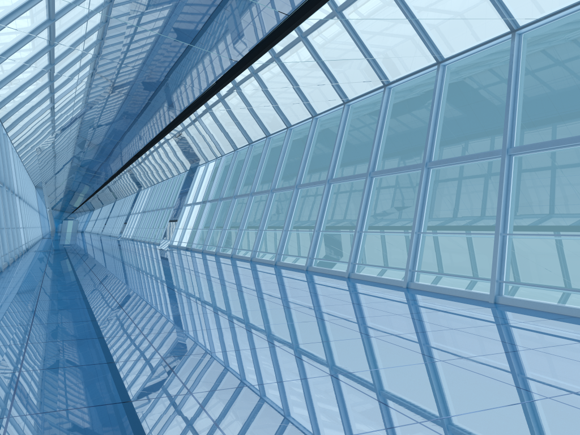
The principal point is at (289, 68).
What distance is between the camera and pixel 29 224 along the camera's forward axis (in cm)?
2044

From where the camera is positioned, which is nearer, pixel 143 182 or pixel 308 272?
pixel 308 272

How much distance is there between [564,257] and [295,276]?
4991 centimetres

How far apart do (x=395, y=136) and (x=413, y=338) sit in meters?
42.1

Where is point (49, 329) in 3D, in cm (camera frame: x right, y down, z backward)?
(-245, 266, -488)

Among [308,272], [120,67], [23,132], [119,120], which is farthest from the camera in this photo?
[23,132]

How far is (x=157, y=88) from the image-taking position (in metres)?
9.90

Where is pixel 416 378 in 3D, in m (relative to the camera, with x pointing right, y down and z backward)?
(0.89, 2.18, -3.37)

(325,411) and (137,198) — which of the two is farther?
(137,198)

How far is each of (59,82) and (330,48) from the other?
21.9ft

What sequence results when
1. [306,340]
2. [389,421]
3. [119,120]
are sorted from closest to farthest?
[389,421], [306,340], [119,120]

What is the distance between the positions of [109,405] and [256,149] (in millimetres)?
36974

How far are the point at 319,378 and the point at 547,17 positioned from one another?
7.11 metres

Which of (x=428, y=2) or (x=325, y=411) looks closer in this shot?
(x=325, y=411)

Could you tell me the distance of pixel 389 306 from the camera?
6531 millimetres

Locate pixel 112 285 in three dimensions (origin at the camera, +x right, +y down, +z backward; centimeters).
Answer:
(-317, 389, -857)

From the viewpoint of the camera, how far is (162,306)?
638cm

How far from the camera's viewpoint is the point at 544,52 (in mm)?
55926

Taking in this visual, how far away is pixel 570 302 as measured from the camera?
47.7m

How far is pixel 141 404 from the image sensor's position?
112 inches

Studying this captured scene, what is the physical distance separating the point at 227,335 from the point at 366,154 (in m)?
38.8

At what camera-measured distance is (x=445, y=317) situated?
18.8 ft

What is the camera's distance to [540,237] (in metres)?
49.2
